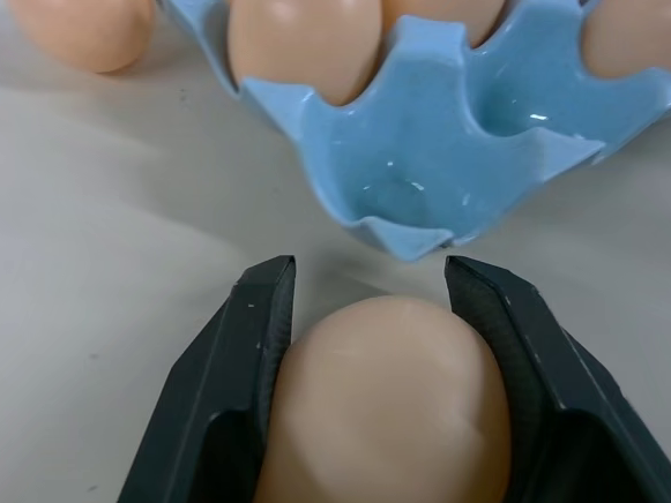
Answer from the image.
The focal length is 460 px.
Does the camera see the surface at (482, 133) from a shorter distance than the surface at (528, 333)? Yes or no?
no
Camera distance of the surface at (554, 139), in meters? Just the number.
0.092
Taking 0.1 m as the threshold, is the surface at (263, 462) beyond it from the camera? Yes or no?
no
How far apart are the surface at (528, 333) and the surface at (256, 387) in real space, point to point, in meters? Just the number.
0.041
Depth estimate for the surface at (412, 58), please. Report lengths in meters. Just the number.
0.102
